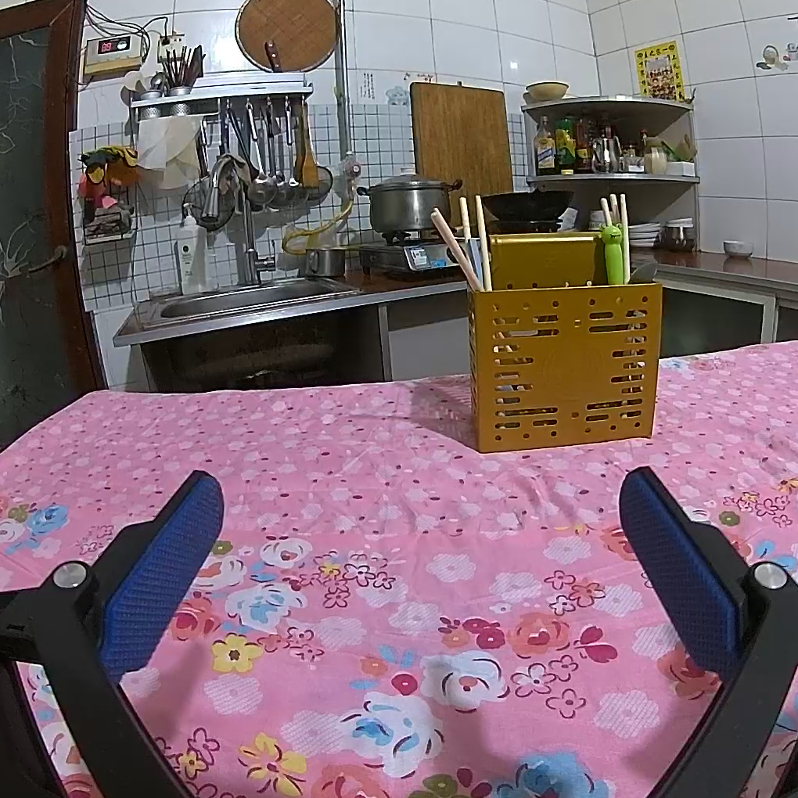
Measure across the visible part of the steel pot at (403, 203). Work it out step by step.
Real span ≈ 16.3 cm
Edges: (408, 175), (414, 231)
Span in the image = √((414 - 408)² + (231 - 175)²) = 56 px
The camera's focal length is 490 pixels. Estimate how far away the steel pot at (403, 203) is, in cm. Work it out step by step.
Depth = focal length · real span / span in the image = 490 · 16.3 / 56 = 142.6 cm
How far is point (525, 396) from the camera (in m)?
0.36
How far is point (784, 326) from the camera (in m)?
1.05
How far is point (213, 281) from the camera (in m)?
1.46
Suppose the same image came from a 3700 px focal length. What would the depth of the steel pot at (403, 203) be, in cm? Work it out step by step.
Depth = focal length · real span / span in the image = 3700 · 16.3 / 56 = 1077.0 cm
